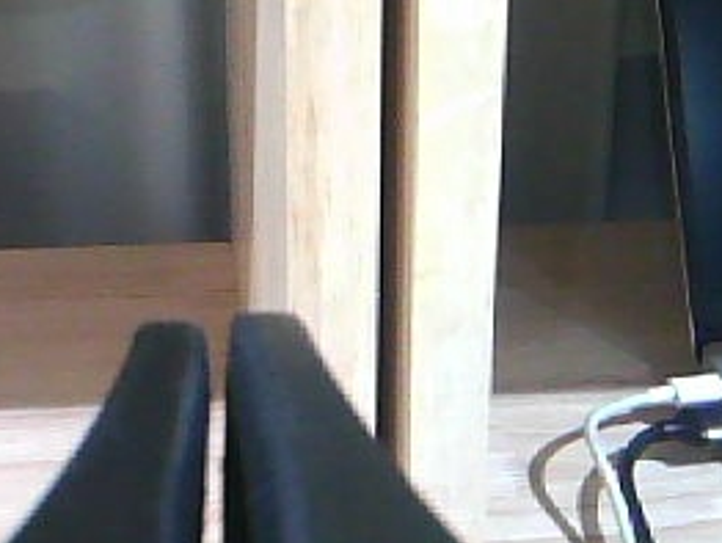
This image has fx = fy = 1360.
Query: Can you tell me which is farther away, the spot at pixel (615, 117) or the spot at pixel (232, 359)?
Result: spot at pixel (615, 117)
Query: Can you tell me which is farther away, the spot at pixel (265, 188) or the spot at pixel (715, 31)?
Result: spot at pixel (715, 31)
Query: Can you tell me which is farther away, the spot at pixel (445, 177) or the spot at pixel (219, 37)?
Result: spot at pixel (219, 37)
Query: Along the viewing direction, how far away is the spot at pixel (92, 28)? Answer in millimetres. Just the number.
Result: 618
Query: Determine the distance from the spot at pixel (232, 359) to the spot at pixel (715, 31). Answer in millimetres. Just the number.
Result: 421
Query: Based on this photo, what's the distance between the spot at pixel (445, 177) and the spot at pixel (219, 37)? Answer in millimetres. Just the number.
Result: 376
